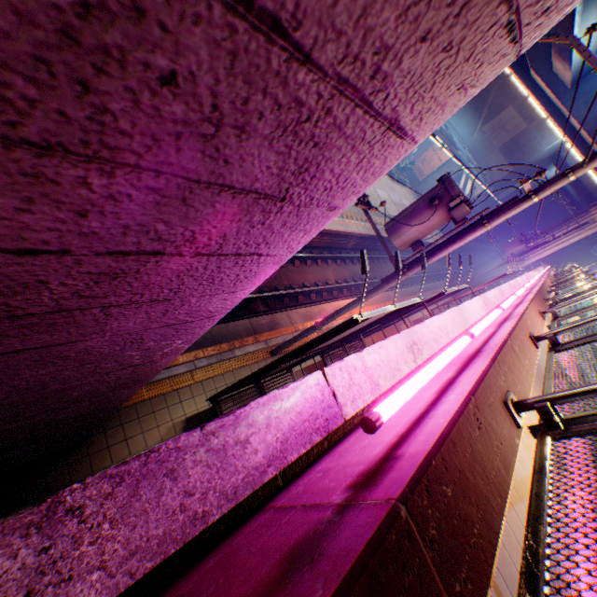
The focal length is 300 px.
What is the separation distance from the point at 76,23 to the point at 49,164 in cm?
30

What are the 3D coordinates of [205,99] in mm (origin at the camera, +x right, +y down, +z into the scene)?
(-204, -438, 656)

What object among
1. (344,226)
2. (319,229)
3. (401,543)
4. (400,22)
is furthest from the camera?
(344,226)

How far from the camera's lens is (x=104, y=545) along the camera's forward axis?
3.55 feet

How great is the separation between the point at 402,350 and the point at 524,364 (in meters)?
1.34

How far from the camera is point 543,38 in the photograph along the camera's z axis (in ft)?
16.2

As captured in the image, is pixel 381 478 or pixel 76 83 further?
pixel 381 478

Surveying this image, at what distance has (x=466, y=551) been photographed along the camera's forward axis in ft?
3.84

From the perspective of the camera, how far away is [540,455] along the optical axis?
6.04ft

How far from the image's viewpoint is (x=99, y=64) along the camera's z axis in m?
0.52

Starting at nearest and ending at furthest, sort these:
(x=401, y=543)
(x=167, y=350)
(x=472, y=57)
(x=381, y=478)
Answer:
(x=472, y=57) < (x=401, y=543) < (x=381, y=478) < (x=167, y=350)

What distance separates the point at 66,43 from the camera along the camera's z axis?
0.48 metres

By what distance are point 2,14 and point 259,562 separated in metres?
1.54

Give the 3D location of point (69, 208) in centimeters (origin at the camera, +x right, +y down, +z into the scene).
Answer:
(-59, -23, 76)

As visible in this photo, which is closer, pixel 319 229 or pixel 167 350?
pixel 319 229

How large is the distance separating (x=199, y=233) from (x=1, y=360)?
1133mm

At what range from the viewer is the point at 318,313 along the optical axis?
1313cm

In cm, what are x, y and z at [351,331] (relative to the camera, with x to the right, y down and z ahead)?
(110, 69, 625)

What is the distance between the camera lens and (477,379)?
2.17 m

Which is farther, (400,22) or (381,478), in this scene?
(381,478)

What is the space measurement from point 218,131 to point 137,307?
1.02m

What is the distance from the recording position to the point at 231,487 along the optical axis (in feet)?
4.78

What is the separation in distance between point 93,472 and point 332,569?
7.06 m
